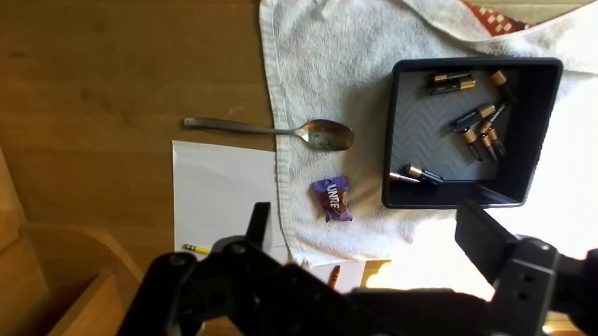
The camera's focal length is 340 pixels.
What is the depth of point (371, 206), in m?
0.46
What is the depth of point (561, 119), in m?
0.41
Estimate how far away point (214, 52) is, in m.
0.39
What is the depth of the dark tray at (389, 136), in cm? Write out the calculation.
Physical size ~ 16.7 cm
Edges: (385, 132), (545, 134)
Size in the image = sqrt((545 - 385)**2 + (134 - 132)**2) = 160 px
Depth = focal length * physical size / size in the image = 340 * 16.7 / 160 = 35.5 cm
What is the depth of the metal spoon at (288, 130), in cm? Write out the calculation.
Physical size ~ 20.9 cm
Edges: (184, 119), (354, 138)
Size in the image = sqrt((354 - 184)**2 + (138 - 119)**2) = 171 px
Depth = focal length * physical size / size in the image = 340 * 20.9 / 171 = 41.6 cm
